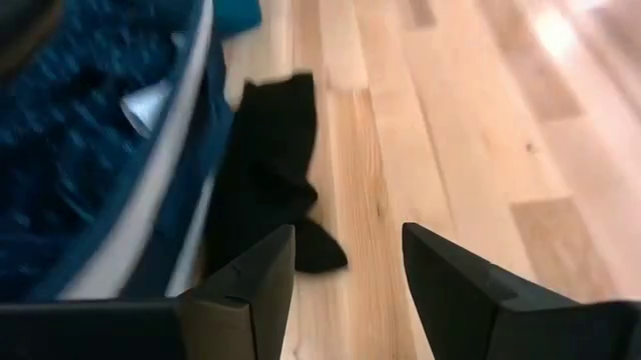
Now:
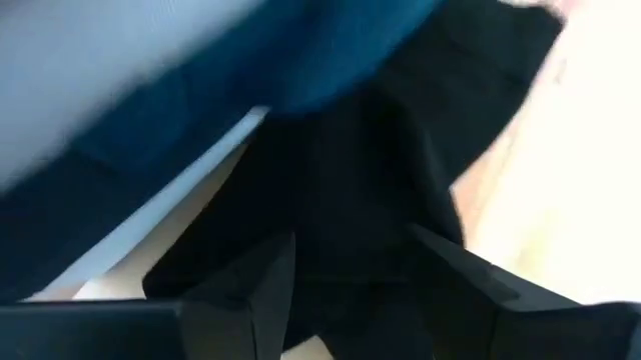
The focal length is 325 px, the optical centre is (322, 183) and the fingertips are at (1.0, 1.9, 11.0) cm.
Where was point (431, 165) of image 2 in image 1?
[291, 179]
